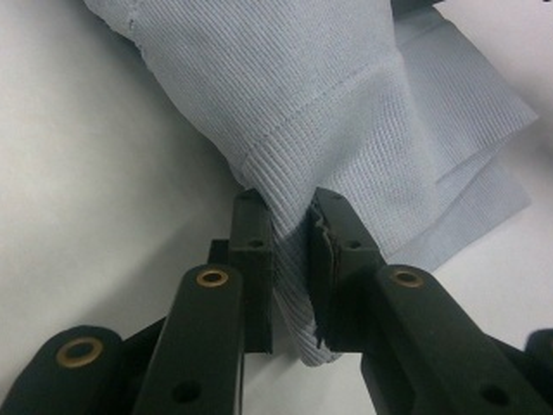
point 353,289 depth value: 7.7 cm
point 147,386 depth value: 4.7 cm
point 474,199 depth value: 18.8 cm
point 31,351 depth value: 10.1 cm
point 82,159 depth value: 13.2 cm
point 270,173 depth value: 9.3 cm
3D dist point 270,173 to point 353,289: 3.4 cm
